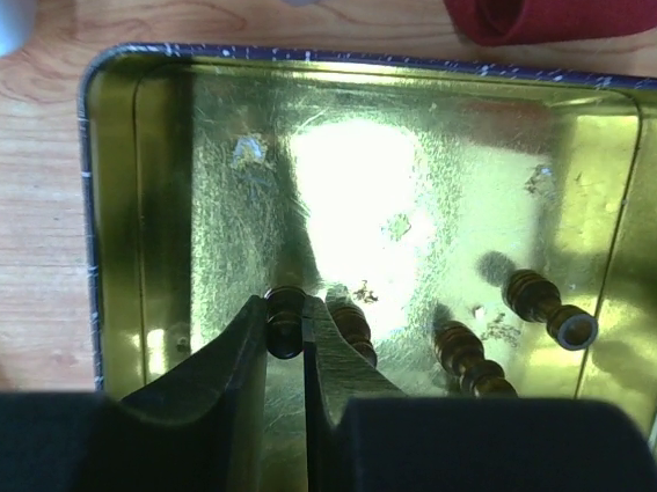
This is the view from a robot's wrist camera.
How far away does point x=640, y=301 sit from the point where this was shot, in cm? about 17.0 centimetres
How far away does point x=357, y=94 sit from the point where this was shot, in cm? about 16.0 centimetres
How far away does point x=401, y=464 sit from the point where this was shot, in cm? about 3.1 centimetres
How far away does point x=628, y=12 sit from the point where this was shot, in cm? about 15.1 centimetres
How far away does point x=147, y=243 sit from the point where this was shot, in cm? about 16.1 centimetres
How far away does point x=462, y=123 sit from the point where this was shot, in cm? about 16.7 centimetres
